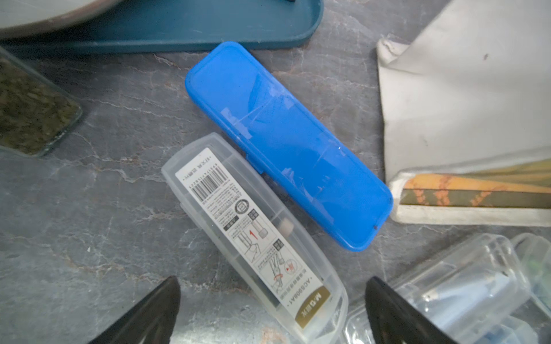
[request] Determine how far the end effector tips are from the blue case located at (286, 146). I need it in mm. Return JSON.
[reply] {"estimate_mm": 75}
